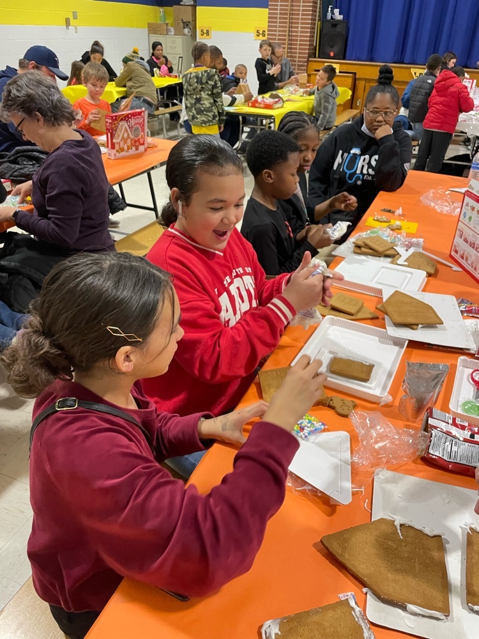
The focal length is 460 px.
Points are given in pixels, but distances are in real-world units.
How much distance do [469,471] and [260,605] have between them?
0.57 metres

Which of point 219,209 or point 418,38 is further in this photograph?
point 418,38

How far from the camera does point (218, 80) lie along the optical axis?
5.54m

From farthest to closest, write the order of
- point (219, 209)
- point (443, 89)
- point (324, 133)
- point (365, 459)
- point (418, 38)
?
point (418, 38), point (324, 133), point (443, 89), point (219, 209), point (365, 459)

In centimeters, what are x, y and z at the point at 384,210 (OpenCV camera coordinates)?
(84, -63, 265)

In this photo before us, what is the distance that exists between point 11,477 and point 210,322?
1.42 meters

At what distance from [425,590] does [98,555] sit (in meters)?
0.58

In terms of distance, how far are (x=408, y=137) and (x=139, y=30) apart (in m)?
9.69

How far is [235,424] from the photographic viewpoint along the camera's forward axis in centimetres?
108

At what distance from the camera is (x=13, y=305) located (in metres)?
2.37

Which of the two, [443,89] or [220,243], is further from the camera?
[443,89]

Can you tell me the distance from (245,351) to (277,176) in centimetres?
104

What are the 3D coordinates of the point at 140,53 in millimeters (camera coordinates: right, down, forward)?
(-2268, -6098, 10539)

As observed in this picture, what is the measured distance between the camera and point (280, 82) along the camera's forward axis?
26.8 ft

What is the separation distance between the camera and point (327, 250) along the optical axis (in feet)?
11.3

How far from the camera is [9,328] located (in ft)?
7.24

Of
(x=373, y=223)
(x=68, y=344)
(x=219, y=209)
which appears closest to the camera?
(x=68, y=344)

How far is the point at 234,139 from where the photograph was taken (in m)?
6.94

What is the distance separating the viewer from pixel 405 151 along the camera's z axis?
3.04 metres

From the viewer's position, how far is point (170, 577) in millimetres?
718

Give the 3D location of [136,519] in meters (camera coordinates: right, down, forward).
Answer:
(-0.16, 0.30, 0.69)

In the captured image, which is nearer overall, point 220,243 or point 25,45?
point 220,243

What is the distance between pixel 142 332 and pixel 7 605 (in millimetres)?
988
